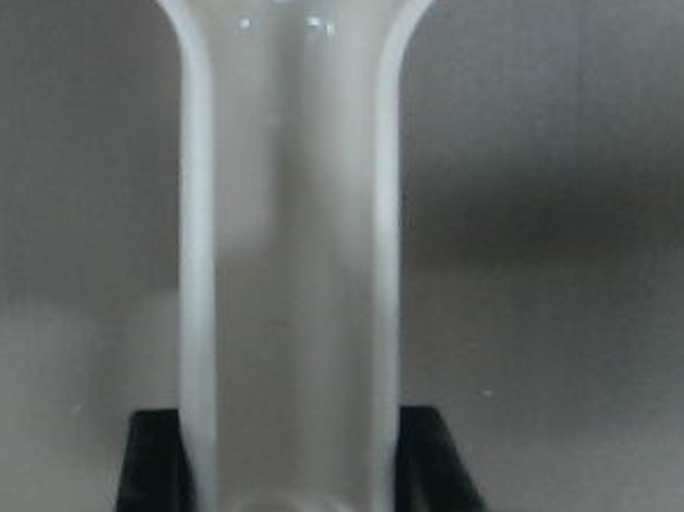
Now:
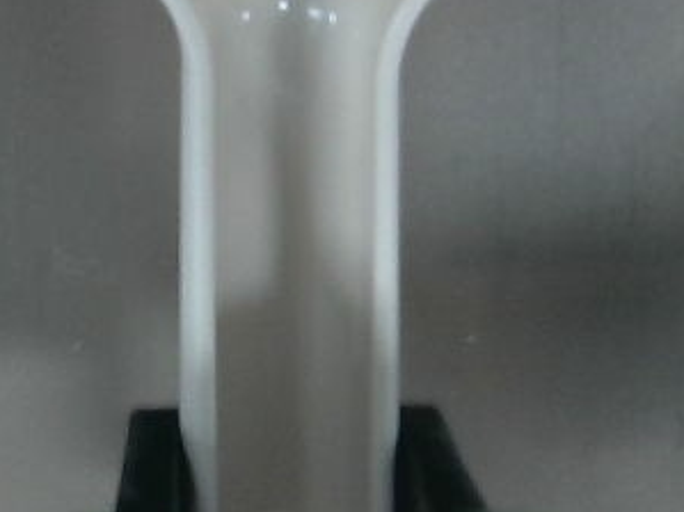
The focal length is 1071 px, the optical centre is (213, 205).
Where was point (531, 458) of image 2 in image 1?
[540, 461]
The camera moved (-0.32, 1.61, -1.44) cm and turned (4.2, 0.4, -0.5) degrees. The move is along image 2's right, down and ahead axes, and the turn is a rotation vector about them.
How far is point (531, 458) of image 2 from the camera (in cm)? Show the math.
Match in image 1: (540, 461)
Lens distortion: small
Without the rotation = (540, 461) rotated by (-4.2, -0.4, 0.5) degrees = (536, 548)
Disparity in y = 548 - 458 = 90 px
Pixels from centre = 548 - 205 = 343 px
Depth = (focal length · move down - pixels from centre · move ahead) / disparity = (1071 · 1.61 - 343 · (-1.44)) / 90 = (1724.31 - (-493.92)) / 90 = 2218.23 / 90 = 24.6 cm
